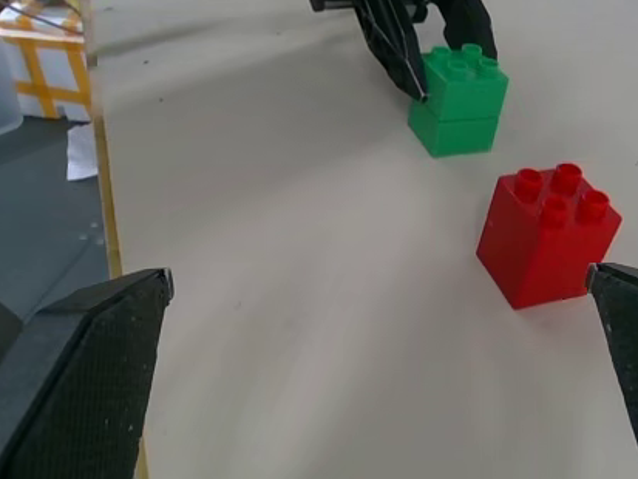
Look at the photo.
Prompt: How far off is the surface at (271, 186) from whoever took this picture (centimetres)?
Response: 26.2

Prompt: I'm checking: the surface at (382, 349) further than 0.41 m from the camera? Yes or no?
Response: no

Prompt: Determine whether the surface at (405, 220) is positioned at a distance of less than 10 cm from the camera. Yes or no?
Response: no

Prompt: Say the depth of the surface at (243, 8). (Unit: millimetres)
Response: 394

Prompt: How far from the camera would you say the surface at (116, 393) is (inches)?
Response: 3.2

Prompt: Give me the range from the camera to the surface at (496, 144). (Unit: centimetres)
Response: 29.3

